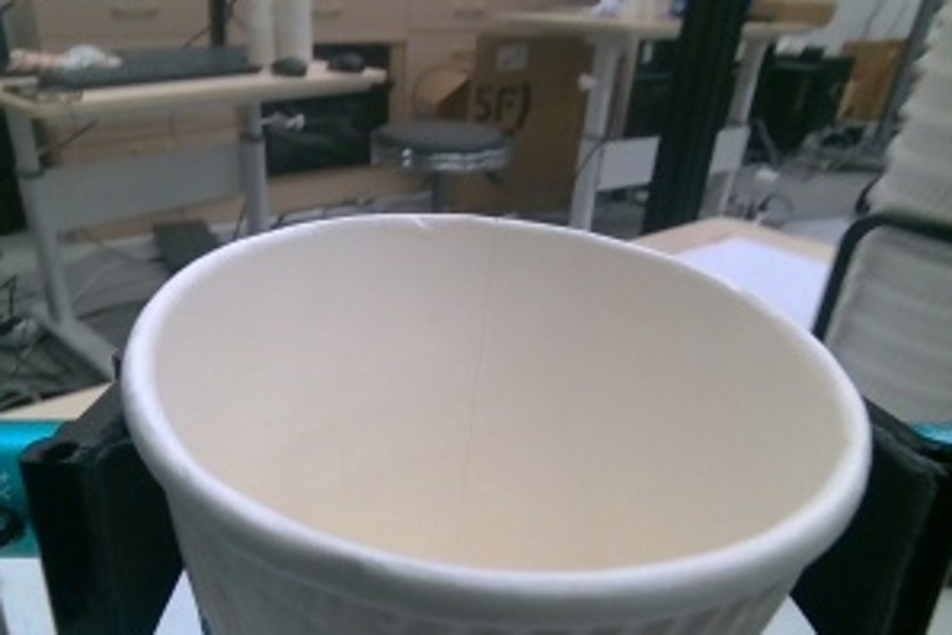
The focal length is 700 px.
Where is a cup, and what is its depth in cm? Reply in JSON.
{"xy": [490, 461], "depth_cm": 10.6}
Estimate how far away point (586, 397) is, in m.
0.096
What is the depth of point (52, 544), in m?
0.072
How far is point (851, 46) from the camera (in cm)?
353.8
